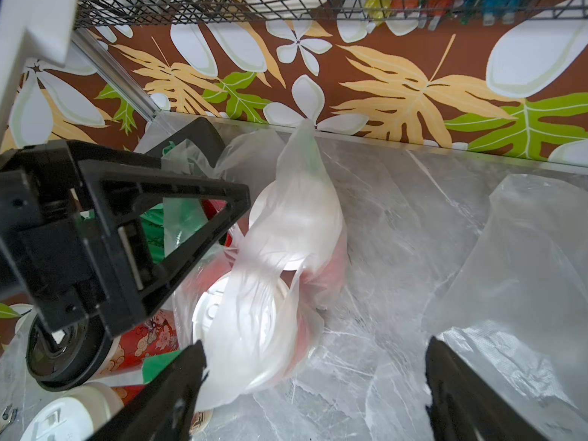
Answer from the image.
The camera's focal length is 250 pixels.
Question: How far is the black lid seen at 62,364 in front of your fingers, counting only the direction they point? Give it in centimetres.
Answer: 8.3 centimetres.

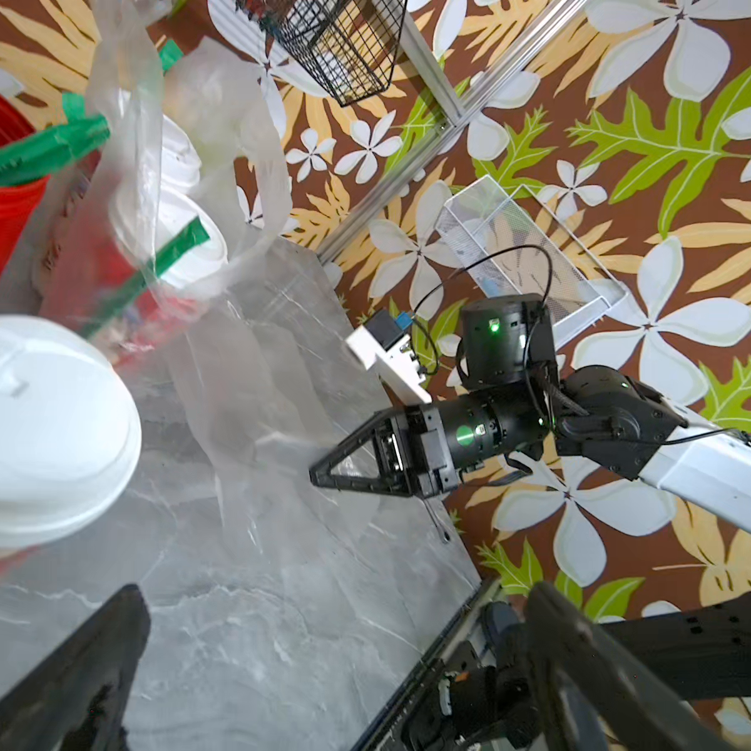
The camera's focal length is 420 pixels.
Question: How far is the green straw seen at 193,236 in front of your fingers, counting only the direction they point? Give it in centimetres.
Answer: 19.3 centimetres.

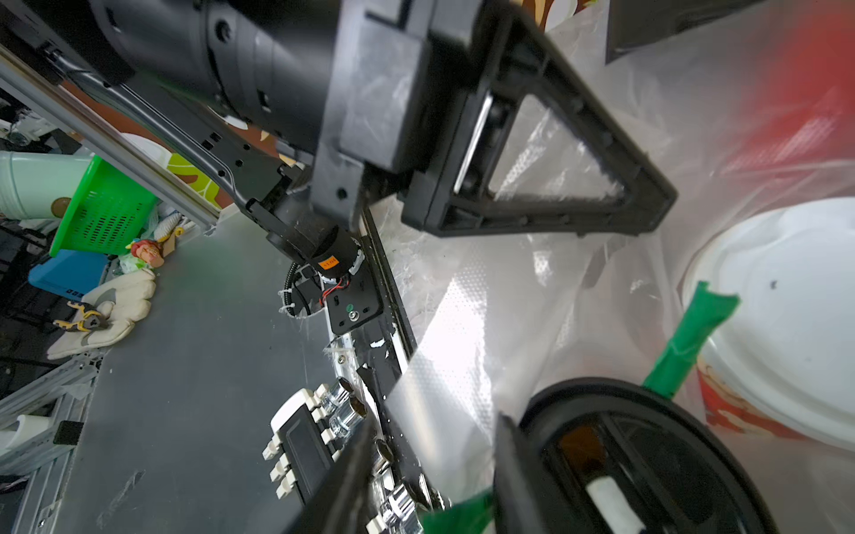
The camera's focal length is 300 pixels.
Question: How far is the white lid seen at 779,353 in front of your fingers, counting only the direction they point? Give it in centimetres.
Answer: 2.1 centimetres.

